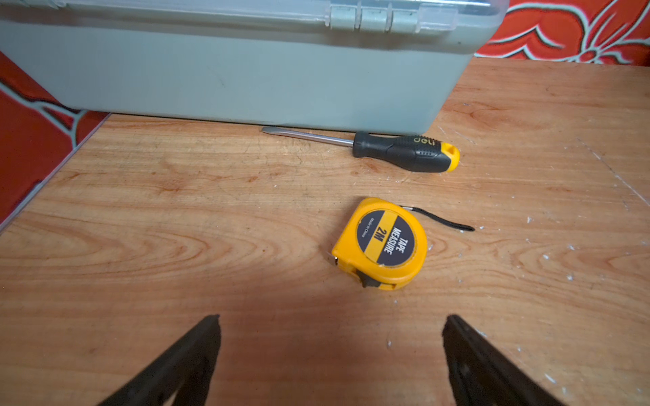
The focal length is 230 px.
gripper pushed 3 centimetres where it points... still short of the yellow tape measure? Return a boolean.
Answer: true
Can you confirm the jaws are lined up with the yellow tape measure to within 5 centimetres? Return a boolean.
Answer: true
